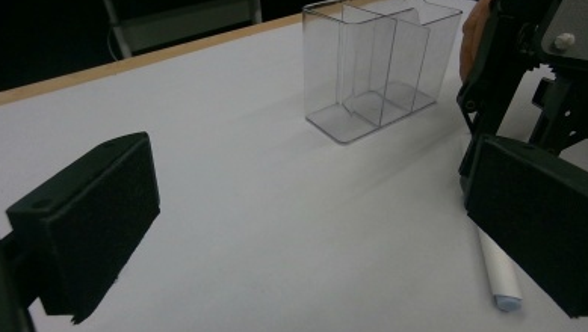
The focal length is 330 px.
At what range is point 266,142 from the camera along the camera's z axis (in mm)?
297

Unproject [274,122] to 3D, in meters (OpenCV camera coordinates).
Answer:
(-0.019, -0.042, 0.321)

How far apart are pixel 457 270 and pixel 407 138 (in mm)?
133

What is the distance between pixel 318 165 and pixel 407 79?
0.11 meters

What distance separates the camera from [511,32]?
0.607 ft

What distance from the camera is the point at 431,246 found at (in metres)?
0.20

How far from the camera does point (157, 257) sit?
206mm

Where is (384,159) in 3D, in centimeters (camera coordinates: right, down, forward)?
(7.4, -0.6, 27.1)

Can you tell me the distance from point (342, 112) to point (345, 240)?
10.9 cm

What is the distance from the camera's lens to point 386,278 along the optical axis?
189 millimetres

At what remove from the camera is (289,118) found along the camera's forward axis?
327mm

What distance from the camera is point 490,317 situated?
0.556ft

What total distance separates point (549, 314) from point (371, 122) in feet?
0.58

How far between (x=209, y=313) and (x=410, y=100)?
9.63 inches

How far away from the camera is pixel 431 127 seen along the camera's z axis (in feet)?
0.99

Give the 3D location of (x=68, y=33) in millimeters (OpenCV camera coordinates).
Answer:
(-1052, -618, 1488)

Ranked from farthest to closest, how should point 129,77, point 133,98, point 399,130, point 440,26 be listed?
point 129,77 → point 133,98 → point 399,130 → point 440,26

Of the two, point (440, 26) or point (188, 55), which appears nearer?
point (440, 26)

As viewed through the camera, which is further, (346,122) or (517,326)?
(346,122)

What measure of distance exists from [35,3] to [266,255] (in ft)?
5.88

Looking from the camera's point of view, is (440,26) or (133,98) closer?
(440,26)

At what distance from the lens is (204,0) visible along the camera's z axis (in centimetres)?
166.0

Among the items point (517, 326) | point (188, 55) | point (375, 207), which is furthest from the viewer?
point (188, 55)
